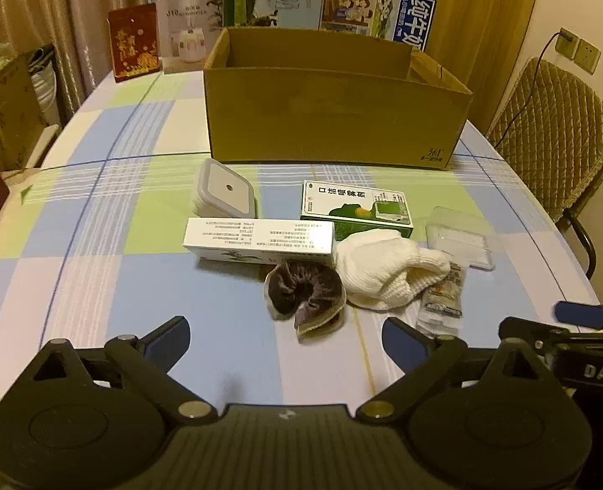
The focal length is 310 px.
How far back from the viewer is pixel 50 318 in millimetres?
219

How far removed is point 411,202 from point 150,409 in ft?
1.210

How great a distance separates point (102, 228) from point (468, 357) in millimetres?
348

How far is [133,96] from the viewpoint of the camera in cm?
49.2

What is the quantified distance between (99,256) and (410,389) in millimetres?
310

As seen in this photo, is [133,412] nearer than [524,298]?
Yes

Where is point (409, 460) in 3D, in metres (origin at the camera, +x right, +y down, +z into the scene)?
(0.020, 0.039, 0.045)

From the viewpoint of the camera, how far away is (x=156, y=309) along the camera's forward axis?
0.247 m

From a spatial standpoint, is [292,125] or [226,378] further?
[292,125]

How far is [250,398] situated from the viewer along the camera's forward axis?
0.691ft

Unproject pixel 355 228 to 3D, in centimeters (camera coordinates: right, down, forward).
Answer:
(5.3, -1.7, 30.4)

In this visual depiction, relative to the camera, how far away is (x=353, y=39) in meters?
0.439

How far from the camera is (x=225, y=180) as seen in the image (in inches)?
11.80

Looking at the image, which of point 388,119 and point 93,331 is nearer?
point 93,331

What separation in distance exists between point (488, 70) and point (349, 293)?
1.022 metres

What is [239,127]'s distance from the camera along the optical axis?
0.342m

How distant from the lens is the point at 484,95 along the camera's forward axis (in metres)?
0.880

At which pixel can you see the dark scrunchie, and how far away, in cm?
(304, 297), 25.0 cm
